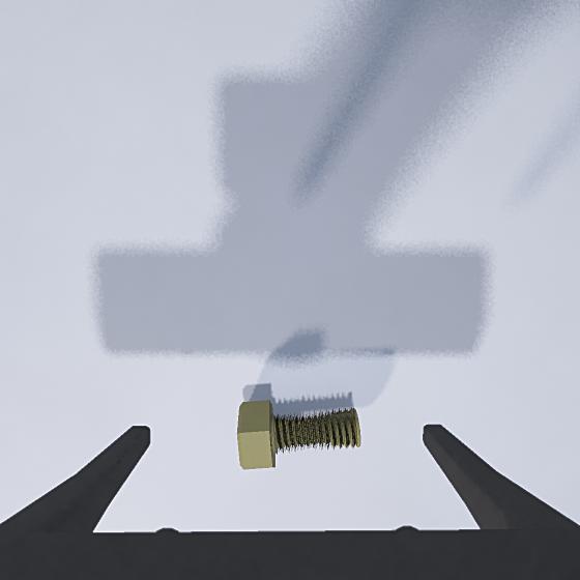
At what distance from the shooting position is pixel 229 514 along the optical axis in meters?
0.169

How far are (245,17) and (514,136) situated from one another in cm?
12.1

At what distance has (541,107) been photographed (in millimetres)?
155

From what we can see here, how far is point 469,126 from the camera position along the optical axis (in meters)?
0.156

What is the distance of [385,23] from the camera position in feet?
0.500

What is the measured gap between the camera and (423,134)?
0.156 meters

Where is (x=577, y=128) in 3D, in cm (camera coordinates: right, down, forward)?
(12.0, -6.7, 15.5)

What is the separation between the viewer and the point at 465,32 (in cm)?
15.3

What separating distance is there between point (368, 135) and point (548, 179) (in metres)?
0.078

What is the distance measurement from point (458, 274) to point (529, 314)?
0.118 feet

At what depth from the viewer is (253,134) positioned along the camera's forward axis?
0.156 metres

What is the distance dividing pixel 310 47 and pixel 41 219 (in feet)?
0.438

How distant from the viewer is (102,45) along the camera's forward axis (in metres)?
0.153

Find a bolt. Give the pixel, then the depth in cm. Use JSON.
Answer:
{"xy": [285, 434], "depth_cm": 14.8}

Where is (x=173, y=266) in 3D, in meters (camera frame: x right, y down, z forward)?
(-0.050, -0.010, 0.160)
